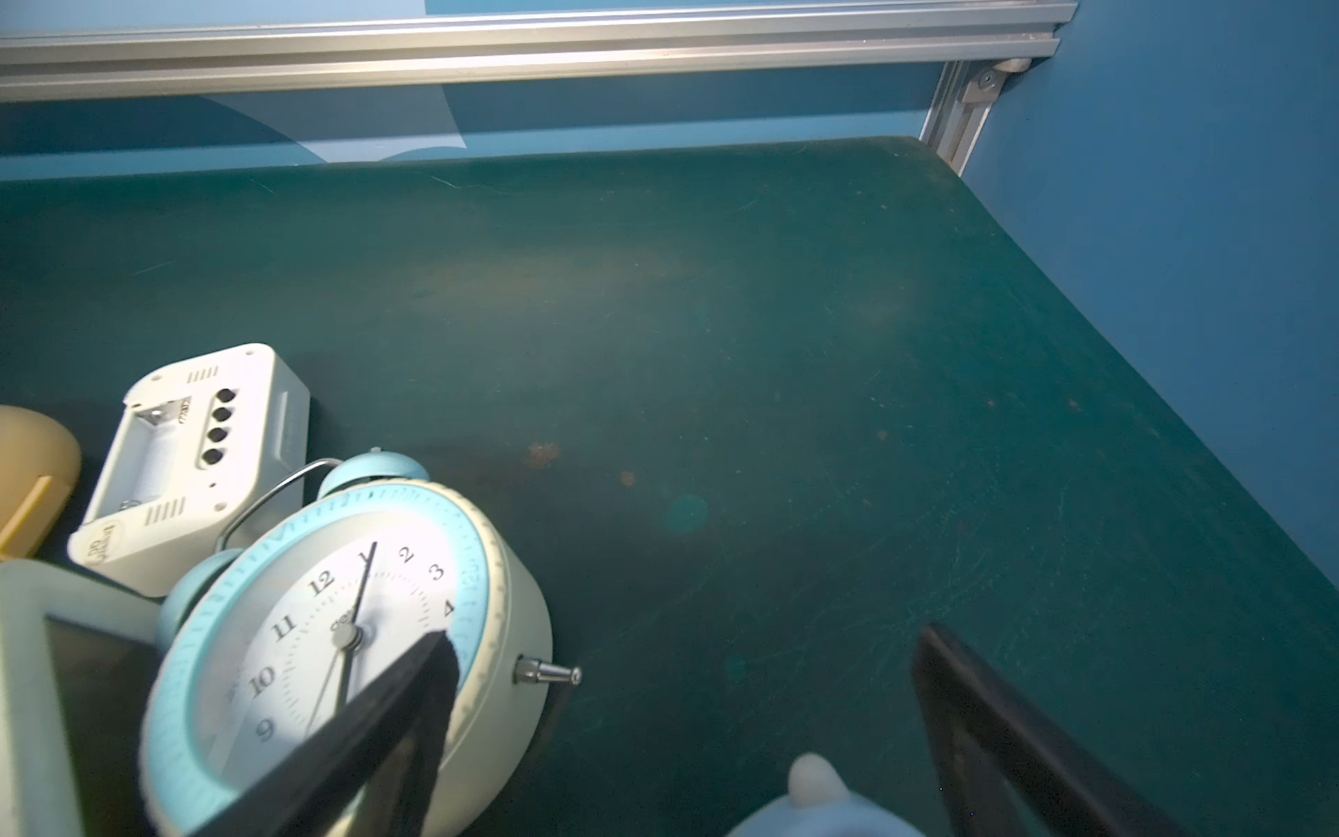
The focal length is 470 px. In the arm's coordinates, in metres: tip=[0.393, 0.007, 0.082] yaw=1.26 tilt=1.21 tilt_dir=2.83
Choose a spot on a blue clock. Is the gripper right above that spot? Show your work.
Blue clock: at (328, 638)
Where the gripper would land: (666, 750)
Gap right in the image ≈ -0.091 m
Gap up in the image ≈ 0.014 m
Image right, in the arm's axes = (cos(yaw), sin(yaw)) = (cos(1.26), sin(1.26)) = (0.306, 0.952)
Image up, in the arm's axes = (-sin(yaw), cos(yaw)) = (-0.952, 0.306)
Move = gap right × image right + gap up × image up = -0.091 × (0.306, 0.952) + 0.014 × (-0.952, 0.306) = (-0.041, -0.082) m
New position = tip + move = (0.393, 0.007) + (-0.041, -0.082) = (0.352, -0.075) m
Distance to move = √((-0.041)² + (-0.082)²) = 0.092 m
Lined up (within 0.02 m)? 0.092 ≥ 0.02, so no
